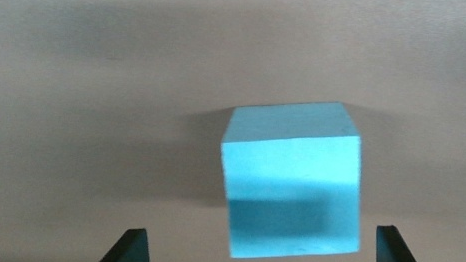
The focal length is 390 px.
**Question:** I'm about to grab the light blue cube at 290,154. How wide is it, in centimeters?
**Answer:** 6.1 centimeters.

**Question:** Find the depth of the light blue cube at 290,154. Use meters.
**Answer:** 0.172 meters.

